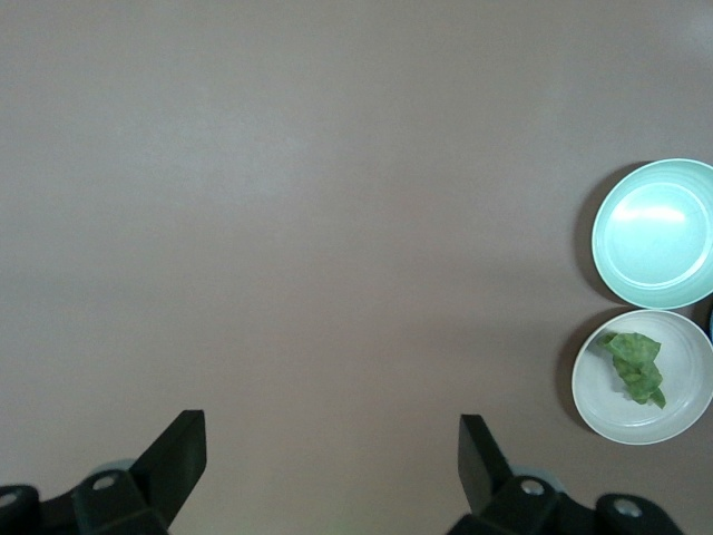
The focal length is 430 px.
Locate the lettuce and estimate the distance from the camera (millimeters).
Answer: (x=637, y=366), 568 millimeters
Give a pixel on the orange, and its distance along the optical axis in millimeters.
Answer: orange not found
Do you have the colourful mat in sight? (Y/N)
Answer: N
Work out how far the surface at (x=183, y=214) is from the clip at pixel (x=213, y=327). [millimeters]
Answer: no clip visible
